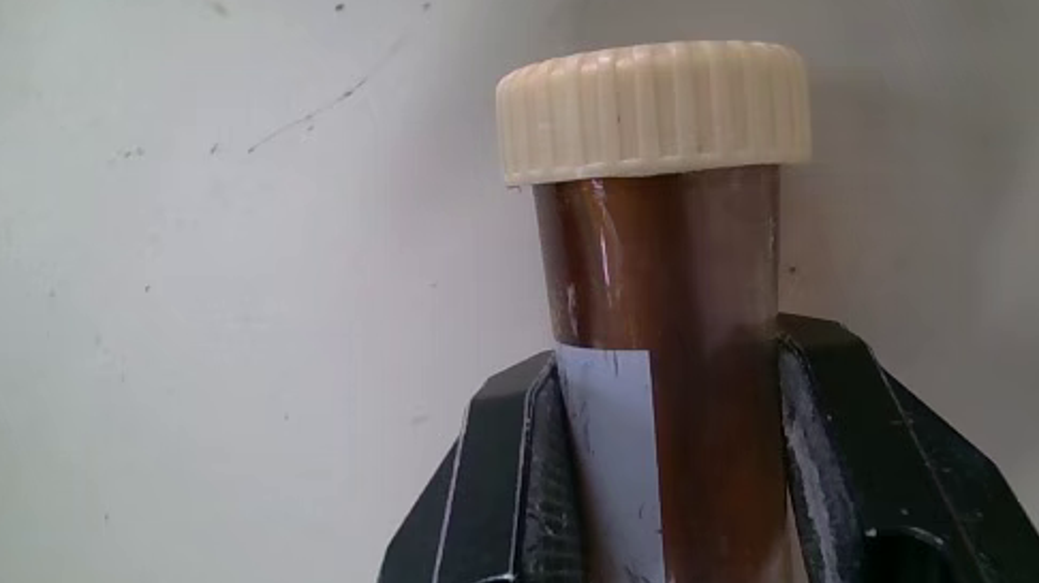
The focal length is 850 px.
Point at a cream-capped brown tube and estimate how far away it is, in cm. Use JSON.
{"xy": [653, 148], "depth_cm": 7.8}
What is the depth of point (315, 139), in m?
0.113
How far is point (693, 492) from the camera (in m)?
0.086
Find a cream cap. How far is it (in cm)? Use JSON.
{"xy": [665, 107], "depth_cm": 7.8}
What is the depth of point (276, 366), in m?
0.119
